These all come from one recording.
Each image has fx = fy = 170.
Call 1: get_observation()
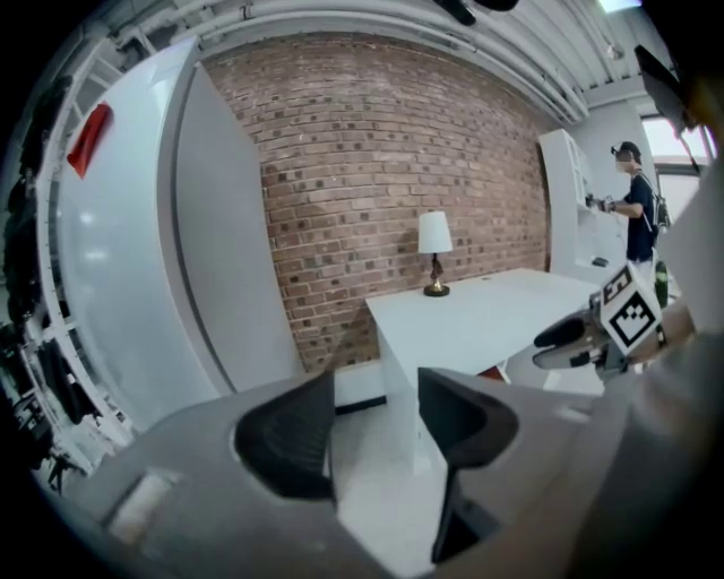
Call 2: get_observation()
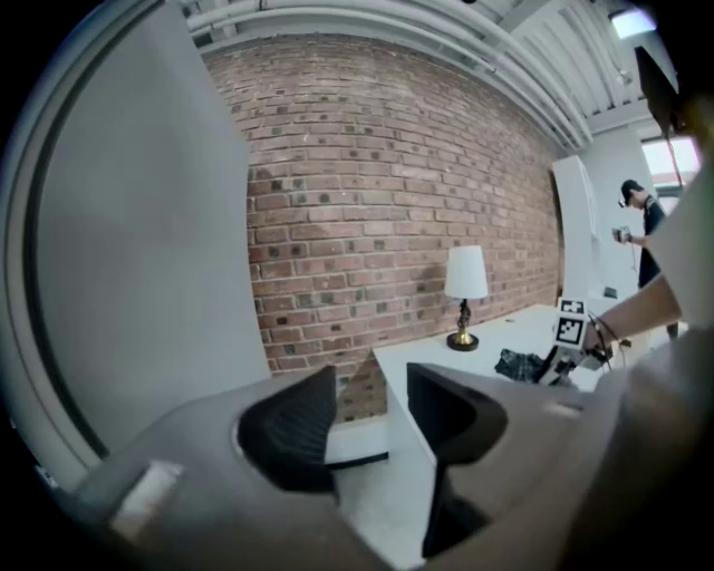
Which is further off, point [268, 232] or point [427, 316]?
point [427, 316]
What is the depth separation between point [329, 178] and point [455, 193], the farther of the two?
0.118 m
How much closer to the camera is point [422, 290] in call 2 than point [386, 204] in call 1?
0.113 m
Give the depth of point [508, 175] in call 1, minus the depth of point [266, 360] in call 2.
0.409 m
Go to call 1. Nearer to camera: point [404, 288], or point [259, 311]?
point [259, 311]
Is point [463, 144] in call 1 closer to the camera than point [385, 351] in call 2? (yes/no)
no
